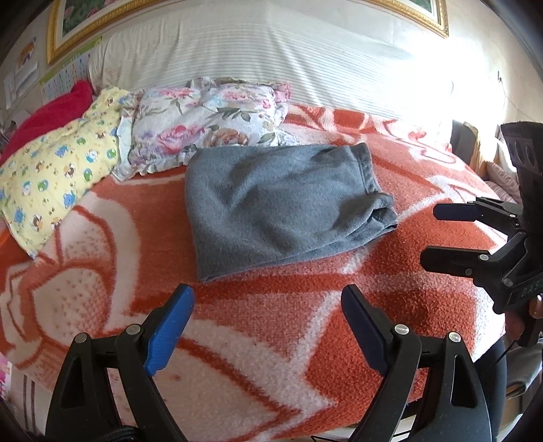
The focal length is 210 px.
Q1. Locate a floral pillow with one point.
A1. (207, 119)

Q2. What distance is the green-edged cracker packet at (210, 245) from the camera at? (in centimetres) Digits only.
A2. No green-edged cracker packet visible

